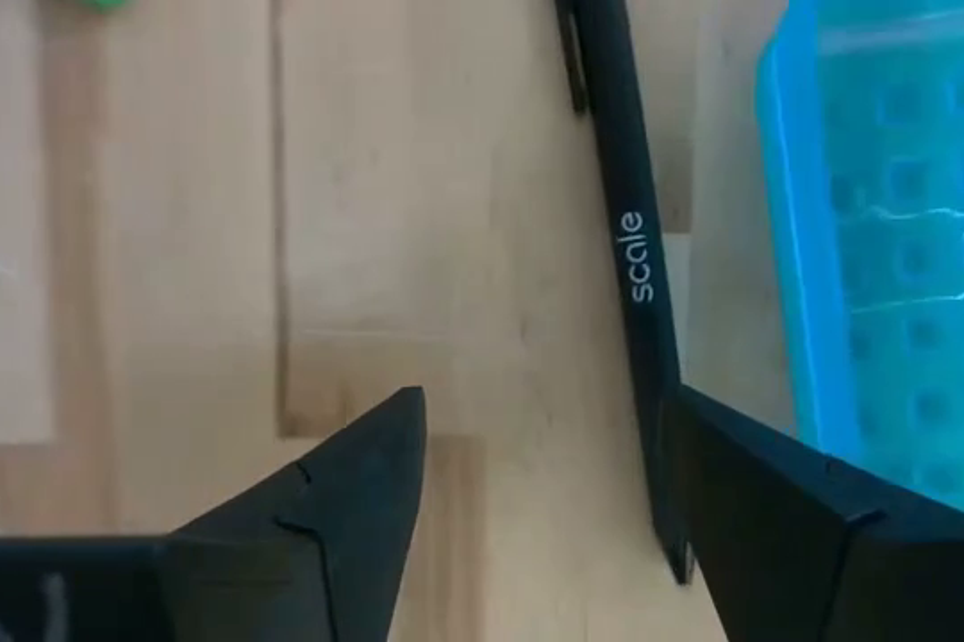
Query: If this photo were mirrored horizontally, would the dark pen at column 632, row 268 appear to the right or left of the teal lid at column 932, row 252?
(A) left
(B) right
Result: (B)
Query: Which image direction, left or right, takes a centred tool toward the dark pen at column 632, row 268?
(A) left
(B) right
Result: (B)
Query: Drag the teal lid at column 932, row 252 horizontally toward the nearest side edge of the frame. Which of its sides is at the front, left or right?
(A) left
(B) right
Result: (B)
